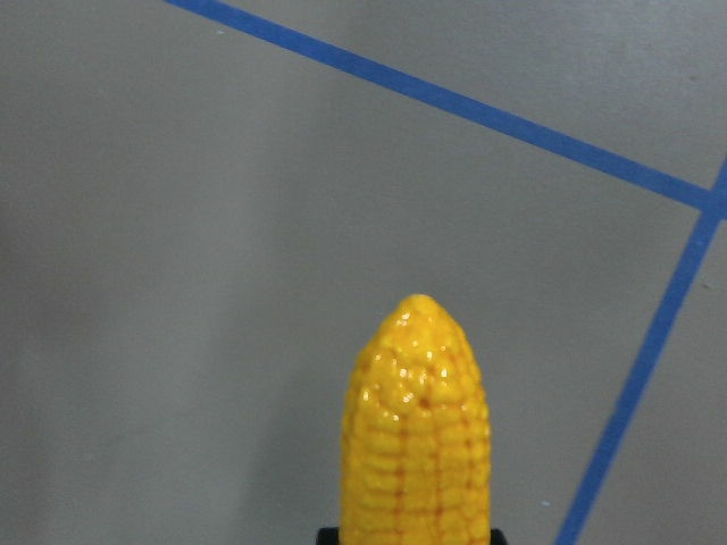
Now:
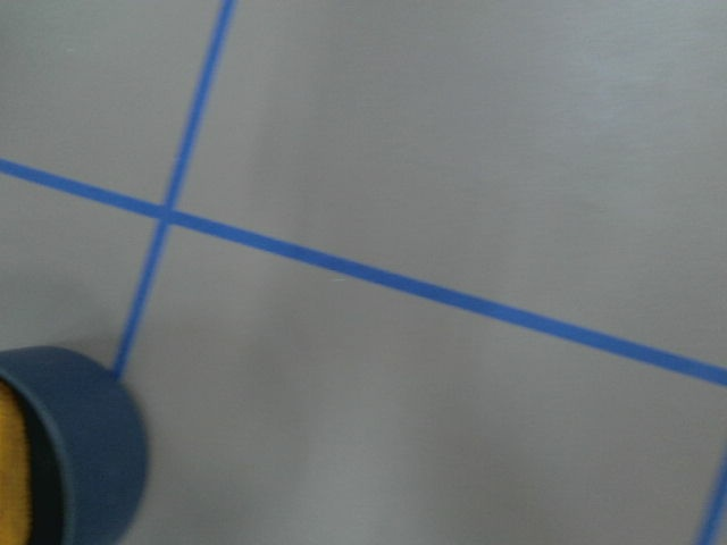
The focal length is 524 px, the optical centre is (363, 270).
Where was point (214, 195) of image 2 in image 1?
out of view
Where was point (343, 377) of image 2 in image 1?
[213, 151]
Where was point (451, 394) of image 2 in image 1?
[342, 182]
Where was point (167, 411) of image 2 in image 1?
out of view
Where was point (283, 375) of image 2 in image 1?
[139, 143]
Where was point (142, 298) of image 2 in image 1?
out of view
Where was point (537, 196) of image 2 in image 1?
out of view
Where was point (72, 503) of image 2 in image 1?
out of view
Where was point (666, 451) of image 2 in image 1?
[586, 269]
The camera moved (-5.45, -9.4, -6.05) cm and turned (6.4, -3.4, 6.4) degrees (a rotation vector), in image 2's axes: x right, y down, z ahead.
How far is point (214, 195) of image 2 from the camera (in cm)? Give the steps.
Same point in image 1: out of view, so can't triangulate
Depth by eye ≈ 36.6 cm
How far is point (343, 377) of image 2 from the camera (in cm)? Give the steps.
Same point in image 1: (213, 151)
Lens distortion: small
With the camera's turn undone = (213, 151) rotated by (-6.4, 3.4, -6.4) degrees = (240, 228)
Disparity in y = 228 - 377 = -149 px
Pixels from centre = 228 - 270 = -42 px
Depth = (focal length × move down - pixels from centre × move ahead) / disparity = (524 × (-9.4) - (-42) × (-6.05)) / (-149) = (-4925.6 - 254.1) / (-149) = -5179.7 / (-149) = 34.8 cm
